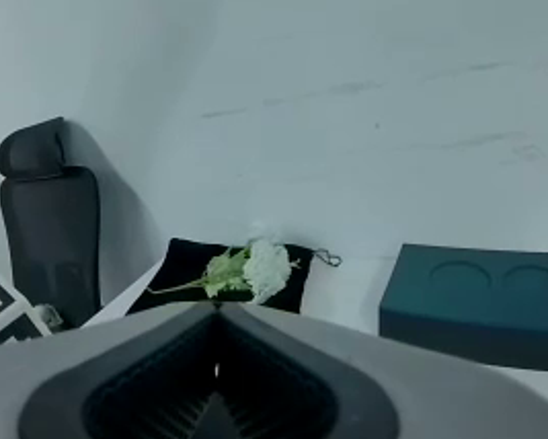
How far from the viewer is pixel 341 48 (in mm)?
440

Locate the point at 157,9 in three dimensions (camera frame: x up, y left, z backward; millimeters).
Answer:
(418, 228, -498)

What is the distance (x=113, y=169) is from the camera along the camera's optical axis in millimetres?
744

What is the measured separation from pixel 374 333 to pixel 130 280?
0.768 m

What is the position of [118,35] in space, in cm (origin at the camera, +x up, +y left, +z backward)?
(40.5, 34.7, -55.6)

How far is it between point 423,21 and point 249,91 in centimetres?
31.1

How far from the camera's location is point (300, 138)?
535 millimetres

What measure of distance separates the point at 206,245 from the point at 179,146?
23.0 centimetres

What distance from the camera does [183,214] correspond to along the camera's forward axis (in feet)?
2.355

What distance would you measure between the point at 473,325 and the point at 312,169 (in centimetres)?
34.2

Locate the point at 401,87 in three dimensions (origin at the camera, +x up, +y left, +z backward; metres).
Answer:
(0.194, -0.203, -0.441)

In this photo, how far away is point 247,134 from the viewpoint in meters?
0.565

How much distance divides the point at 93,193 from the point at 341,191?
22.93 inches

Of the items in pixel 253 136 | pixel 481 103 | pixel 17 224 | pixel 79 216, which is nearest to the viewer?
pixel 481 103

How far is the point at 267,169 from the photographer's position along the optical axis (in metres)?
0.585

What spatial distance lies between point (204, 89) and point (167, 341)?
0.555 metres

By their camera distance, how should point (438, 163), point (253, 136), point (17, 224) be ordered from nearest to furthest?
1. point (438, 163)
2. point (253, 136)
3. point (17, 224)

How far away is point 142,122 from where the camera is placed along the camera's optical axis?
64.0cm

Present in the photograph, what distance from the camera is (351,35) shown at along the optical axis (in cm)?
42.5

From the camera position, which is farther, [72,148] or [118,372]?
[72,148]

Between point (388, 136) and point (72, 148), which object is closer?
point (388, 136)

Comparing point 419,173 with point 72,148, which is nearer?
point 419,173

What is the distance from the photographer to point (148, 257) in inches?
33.16
